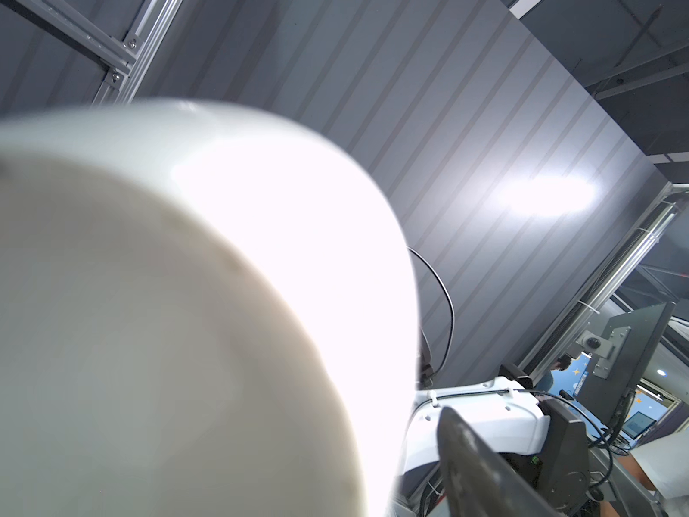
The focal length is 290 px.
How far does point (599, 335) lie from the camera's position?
0.695m

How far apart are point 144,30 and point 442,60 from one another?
20.84 inches

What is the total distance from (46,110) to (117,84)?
114 mm

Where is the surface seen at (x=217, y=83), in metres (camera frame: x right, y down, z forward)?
(-0.237, -0.303, 0.521)

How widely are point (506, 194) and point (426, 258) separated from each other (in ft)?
0.670

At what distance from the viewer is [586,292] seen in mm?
692

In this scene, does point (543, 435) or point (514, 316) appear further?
point (514, 316)

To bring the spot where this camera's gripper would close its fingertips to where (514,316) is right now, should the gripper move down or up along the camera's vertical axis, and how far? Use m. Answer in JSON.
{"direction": "down", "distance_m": 0.074}

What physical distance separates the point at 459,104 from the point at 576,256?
0.418 metres

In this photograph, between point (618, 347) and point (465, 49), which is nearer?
point (465, 49)

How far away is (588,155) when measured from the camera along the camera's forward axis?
637 millimetres

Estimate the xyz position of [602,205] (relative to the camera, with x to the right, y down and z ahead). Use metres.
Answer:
(0.557, -0.107, 0.667)

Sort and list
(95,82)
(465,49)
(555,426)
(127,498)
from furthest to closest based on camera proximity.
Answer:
(465,49) → (95,82) → (555,426) → (127,498)

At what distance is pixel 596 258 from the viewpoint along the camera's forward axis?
0.693 m

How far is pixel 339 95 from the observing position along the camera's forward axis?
55.2 centimetres

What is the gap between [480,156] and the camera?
606 millimetres

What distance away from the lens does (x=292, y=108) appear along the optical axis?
0.546m

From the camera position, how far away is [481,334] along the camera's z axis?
2.276 ft

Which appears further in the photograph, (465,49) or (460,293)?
(460,293)

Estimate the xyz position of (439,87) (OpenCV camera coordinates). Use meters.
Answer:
(0.180, -0.307, 0.570)

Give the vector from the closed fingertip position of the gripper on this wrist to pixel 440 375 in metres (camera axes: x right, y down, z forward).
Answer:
(0.231, 0.208, 0.607)

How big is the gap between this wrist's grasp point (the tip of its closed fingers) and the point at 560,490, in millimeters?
367

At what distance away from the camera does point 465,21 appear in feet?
1.814

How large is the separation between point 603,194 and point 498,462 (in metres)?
0.803

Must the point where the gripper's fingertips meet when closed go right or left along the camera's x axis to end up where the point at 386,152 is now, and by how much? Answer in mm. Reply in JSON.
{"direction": "right", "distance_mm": 88}

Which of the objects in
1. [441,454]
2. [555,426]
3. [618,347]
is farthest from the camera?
[618,347]

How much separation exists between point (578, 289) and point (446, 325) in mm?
317
